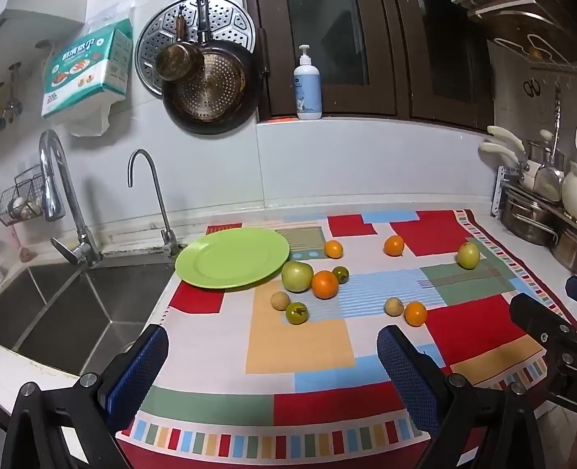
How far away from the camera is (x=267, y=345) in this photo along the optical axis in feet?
0.966

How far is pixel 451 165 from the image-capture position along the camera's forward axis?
58.9 centimetres

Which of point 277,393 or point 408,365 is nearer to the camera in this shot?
point 408,365

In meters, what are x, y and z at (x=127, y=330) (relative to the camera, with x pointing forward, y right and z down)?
(0.337, -0.266, 0.155)

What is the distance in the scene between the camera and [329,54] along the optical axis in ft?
1.751

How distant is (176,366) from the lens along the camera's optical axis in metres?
0.259

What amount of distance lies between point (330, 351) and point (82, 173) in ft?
2.516

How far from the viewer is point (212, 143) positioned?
54.9 centimetres

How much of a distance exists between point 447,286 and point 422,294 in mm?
58

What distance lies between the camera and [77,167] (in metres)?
0.530

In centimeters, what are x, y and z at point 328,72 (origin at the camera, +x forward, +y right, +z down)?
(55.6, 10.8, -42.0)

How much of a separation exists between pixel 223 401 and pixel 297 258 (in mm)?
303

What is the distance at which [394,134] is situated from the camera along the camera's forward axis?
55.6cm

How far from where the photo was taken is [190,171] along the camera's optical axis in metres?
0.576

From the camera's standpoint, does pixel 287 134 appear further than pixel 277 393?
Yes

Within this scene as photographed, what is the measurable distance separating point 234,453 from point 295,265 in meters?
0.268

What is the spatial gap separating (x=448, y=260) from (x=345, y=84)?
0.490 meters

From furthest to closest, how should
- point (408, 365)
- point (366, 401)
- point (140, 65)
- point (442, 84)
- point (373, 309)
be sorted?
point (442, 84) → point (140, 65) → point (373, 309) → point (366, 401) → point (408, 365)

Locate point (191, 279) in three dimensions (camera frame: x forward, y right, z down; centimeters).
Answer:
(40.6, -16.6, 7.5)

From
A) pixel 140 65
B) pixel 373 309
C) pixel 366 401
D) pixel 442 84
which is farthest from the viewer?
pixel 442 84

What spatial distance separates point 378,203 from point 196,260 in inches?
17.78

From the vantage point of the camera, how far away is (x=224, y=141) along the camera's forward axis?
0.549 metres
